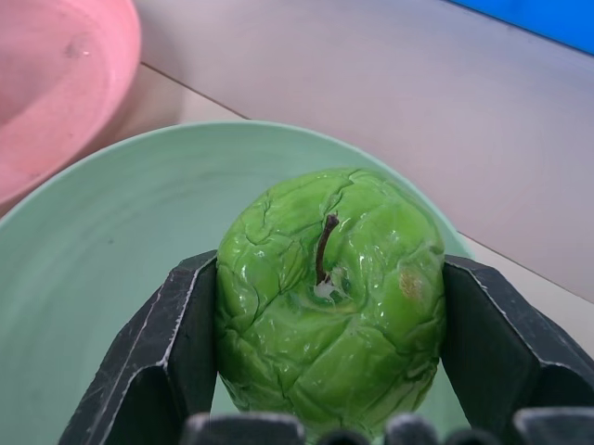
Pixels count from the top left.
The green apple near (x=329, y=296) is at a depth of 7.7 cm.
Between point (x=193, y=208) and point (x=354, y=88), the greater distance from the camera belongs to point (x=354, y=88).
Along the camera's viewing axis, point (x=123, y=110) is 18.4 cm out.
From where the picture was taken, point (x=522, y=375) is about 6.1 cm away.
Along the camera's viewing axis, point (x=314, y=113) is 20.2 cm out.
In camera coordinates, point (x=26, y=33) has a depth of 20.5 cm.
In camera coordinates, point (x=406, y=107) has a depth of 21.2 cm.
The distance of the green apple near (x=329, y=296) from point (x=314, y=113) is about 14.6 cm.
